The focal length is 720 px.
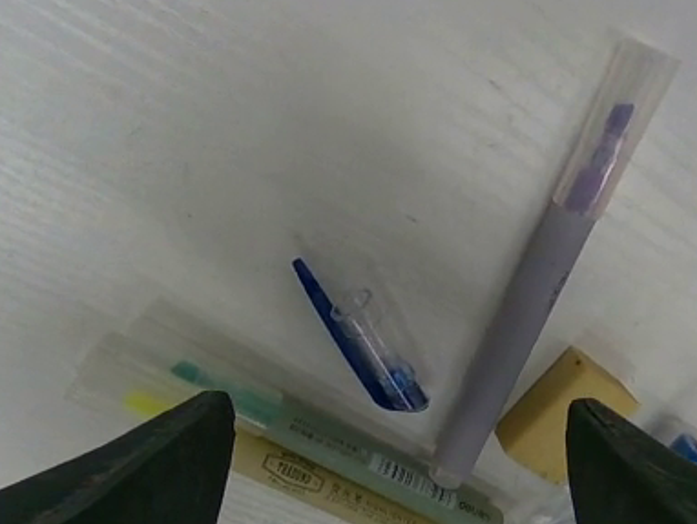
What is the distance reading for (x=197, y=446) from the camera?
5.12 inches

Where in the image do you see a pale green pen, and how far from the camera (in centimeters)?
[371,457], 18.2 centimeters

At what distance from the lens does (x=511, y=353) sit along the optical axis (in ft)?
0.57

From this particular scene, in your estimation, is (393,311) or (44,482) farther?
(393,311)

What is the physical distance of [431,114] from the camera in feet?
0.52

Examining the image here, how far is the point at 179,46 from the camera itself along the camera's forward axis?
0.15m

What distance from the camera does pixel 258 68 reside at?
15.1cm

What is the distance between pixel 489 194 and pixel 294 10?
2.28 inches

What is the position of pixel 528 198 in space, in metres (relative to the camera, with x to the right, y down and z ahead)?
(0.042, -0.015, 0.166)

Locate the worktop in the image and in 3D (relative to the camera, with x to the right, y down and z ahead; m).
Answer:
(119, 99), at (-0.045, -0.032, 0.150)

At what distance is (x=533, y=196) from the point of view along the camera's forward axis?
166 millimetres

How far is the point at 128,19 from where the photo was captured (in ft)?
0.48

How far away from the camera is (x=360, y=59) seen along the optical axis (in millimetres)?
152

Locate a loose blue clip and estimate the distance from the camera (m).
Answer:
(362, 336), 0.175 m

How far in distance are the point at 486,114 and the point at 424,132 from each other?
0.01 m

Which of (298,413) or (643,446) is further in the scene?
(298,413)

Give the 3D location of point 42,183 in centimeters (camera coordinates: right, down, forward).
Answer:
(-6.2, -1.6, 15.5)

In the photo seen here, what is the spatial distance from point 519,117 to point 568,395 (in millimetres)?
70

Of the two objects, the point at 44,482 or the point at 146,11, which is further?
the point at 146,11

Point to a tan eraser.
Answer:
(557, 417)

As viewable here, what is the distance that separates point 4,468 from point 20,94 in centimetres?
9.1
